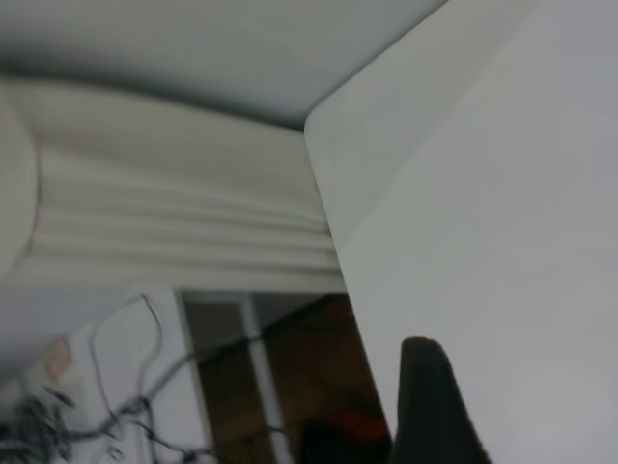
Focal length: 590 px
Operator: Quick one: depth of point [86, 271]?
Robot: Around 54 cm.
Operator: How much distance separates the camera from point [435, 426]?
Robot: Around 9 cm.
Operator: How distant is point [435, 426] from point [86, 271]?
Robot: Around 50 cm.
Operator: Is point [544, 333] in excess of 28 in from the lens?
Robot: Nope.
